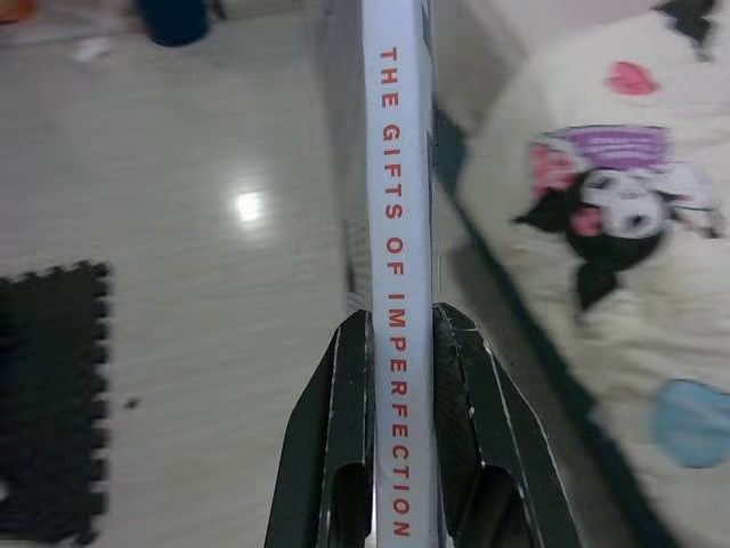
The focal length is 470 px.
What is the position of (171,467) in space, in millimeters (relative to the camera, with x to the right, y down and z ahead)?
(-334, 321, 790)

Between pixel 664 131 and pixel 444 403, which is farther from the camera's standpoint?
pixel 664 131

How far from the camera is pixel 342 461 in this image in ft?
0.212

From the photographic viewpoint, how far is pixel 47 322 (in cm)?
93.6

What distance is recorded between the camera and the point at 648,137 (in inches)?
22.58

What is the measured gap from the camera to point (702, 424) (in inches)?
17.91

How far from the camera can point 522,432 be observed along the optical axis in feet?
0.230

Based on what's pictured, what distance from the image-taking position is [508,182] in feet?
2.286

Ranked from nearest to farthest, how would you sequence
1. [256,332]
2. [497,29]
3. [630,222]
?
[630,222]
[497,29]
[256,332]

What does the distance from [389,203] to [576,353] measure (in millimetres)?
566

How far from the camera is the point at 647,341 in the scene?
50.8cm

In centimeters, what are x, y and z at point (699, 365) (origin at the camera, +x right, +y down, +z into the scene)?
(32.8, 8.9, 46.9)

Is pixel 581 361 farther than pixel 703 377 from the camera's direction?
Yes

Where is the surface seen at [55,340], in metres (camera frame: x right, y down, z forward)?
(-0.614, 0.126, 0.914)

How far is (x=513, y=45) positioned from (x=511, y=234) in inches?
12.43

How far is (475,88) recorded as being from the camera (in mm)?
863

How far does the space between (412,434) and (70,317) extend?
3.449 ft

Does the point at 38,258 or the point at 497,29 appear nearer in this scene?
the point at 497,29

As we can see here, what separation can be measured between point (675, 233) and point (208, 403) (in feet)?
2.471

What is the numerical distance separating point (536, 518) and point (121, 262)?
1115 mm

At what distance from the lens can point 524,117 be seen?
67.5cm

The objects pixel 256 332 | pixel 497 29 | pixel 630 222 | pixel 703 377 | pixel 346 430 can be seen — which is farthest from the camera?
pixel 256 332

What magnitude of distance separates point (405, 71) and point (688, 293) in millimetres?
525
